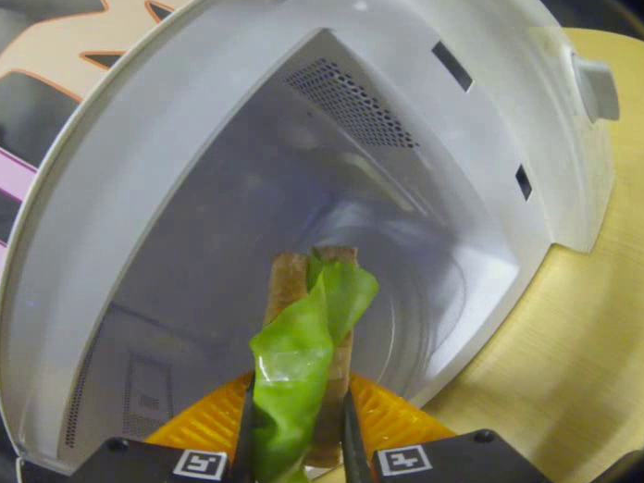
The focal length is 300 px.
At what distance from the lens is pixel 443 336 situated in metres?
0.171

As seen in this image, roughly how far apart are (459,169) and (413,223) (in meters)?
0.127

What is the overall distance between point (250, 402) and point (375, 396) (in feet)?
0.163

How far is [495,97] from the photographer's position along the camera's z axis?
9.9 centimetres

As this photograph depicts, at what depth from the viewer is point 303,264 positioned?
115 millimetres

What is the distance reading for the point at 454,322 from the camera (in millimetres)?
172

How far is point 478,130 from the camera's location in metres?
0.104

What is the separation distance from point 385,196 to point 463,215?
81 millimetres

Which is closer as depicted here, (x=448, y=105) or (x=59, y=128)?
(x=448, y=105)

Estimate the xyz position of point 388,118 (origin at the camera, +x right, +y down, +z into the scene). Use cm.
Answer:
(2.8, -5.7, 11.1)

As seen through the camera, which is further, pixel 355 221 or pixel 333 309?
pixel 355 221

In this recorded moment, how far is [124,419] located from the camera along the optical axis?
0.527 ft

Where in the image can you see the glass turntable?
(431,297)

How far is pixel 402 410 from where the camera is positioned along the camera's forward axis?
3.59 inches

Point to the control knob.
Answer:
(596, 89)

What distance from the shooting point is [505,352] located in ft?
0.553

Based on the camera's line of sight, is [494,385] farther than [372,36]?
Yes

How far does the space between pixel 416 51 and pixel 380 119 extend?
0.134ft

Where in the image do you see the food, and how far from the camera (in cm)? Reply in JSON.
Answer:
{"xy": [306, 343], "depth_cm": 9.2}

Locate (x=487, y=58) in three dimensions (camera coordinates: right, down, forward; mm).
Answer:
(73, -88, 87)

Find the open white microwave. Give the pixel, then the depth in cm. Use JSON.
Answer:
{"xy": [348, 29], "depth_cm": 6.8}
